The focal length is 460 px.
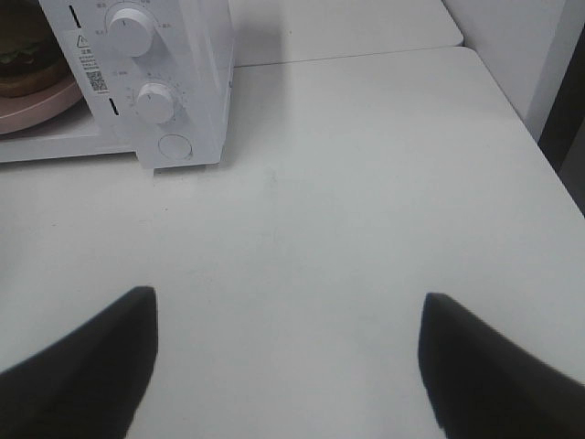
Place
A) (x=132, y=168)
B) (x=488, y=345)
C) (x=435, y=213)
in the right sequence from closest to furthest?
(x=488, y=345), (x=435, y=213), (x=132, y=168)

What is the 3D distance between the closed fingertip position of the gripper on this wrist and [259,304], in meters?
0.303

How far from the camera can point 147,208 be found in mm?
511

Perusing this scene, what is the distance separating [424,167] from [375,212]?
89 millimetres

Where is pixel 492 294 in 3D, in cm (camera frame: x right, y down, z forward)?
(17.4, 8.0, 40.3)

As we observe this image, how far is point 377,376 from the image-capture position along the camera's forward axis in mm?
362

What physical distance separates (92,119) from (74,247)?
0.506 ft

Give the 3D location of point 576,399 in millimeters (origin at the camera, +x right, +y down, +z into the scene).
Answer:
(46, 32, 75)

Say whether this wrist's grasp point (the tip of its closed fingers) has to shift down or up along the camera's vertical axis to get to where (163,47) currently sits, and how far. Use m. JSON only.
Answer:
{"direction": "up", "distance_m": 0.173}

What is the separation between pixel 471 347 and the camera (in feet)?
0.314

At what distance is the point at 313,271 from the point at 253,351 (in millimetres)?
94

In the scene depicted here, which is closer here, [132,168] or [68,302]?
[68,302]

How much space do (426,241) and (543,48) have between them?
0.267 metres

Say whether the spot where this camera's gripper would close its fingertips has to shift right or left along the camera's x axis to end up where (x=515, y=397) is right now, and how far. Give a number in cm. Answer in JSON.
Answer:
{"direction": "right", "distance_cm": 3.8}

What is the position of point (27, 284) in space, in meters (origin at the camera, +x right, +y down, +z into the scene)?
(-0.260, 0.080, 0.453)

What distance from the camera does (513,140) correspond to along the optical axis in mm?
537

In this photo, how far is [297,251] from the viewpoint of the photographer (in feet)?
1.485

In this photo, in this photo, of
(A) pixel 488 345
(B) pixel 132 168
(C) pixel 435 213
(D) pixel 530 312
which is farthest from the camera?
(B) pixel 132 168

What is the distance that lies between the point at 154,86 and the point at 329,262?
9.40 inches

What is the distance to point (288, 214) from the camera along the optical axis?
0.486 meters

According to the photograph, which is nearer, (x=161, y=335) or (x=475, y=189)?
(x=161, y=335)

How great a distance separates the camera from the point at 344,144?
1.819ft

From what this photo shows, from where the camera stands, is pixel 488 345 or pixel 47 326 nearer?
pixel 488 345

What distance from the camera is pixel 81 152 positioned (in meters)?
0.537

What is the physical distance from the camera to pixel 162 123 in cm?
46.0

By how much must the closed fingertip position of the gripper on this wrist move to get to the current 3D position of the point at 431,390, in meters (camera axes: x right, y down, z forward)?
(0.034, 0.015, -0.007)

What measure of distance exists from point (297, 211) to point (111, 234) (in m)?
0.199
